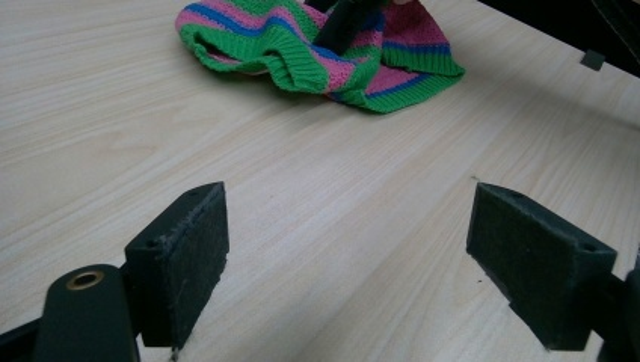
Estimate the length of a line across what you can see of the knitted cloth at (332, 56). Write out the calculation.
True span ≈ 20.3 cm
Edges: (196, 56), (450, 56)
Span in pixels = 450 − 196 = 254 px
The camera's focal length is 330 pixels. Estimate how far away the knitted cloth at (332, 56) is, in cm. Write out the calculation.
Distance from the camera = focal length × true span / span in pixels = 330 × 20.3 / 254 = 26.4 cm
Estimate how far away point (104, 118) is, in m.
0.190
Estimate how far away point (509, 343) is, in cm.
14.9
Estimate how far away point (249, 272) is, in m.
0.148
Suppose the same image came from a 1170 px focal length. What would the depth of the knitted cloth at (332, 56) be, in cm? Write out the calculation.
Distance from the camera = focal length × true span / span in pixels = 1170 × 20.3 / 254 = 93.5 cm
